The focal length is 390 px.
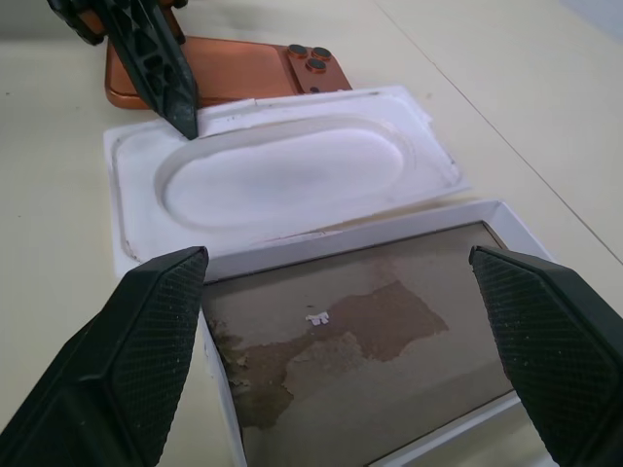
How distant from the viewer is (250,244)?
178mm

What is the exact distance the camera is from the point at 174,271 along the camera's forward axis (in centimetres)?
8.0

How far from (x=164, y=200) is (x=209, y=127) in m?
0.053

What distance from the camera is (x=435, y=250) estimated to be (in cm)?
20.3

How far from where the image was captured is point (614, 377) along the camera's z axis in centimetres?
5.6

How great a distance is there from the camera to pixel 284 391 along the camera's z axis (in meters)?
0.143

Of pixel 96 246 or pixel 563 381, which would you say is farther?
pixel 96 246

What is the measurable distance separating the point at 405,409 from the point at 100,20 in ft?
0.681

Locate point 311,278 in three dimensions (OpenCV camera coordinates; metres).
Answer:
(0.002, 0.021, 0.176)

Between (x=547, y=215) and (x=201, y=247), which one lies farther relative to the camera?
(x=547, y=215)

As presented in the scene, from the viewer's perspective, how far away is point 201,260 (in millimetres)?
98

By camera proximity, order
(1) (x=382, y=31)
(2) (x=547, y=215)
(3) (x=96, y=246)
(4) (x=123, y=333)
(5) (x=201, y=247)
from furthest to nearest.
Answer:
(1) (x=382, y=31)
(2) (x=547, y=215)
(3) (x=96, y=246)
(5) (x=201, y=247)
(4) (x=123, y=333)

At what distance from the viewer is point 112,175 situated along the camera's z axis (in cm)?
18.4

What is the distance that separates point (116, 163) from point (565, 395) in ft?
0.641

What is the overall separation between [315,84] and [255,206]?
0.391 ft

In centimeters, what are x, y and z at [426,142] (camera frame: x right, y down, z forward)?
(7.9, -6.0, 25.3)

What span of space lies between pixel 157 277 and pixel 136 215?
0.113 metres

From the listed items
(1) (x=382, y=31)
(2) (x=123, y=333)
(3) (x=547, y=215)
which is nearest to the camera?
(2) (x=123, y=333)

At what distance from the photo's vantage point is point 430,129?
0.264m

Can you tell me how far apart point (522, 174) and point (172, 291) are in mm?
266

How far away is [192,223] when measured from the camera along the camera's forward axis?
0.583 ft

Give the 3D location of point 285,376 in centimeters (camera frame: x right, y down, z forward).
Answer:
(-0.8, 5.5, 14.7)
